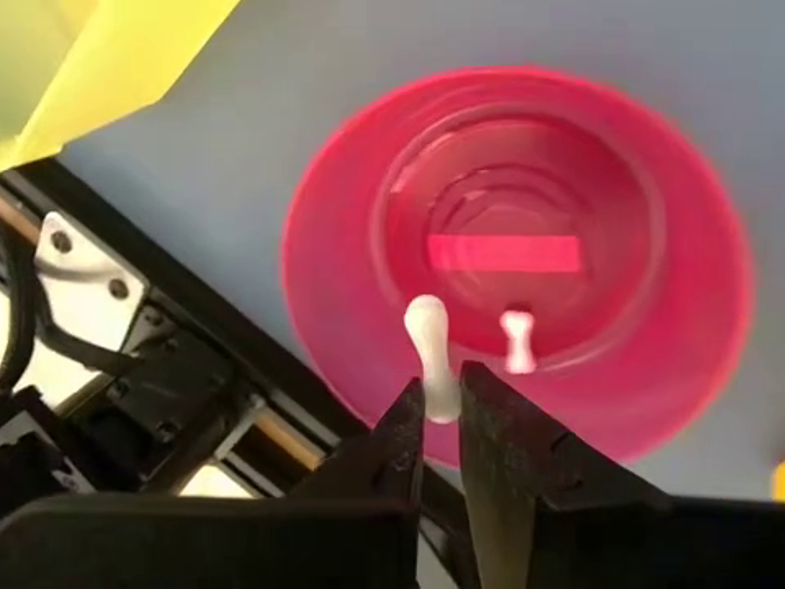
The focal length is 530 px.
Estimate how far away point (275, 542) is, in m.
0.036
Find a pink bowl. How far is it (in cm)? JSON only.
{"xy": [661, 213], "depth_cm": 15.4}
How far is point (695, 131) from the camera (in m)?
0.144
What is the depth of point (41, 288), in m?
0.232
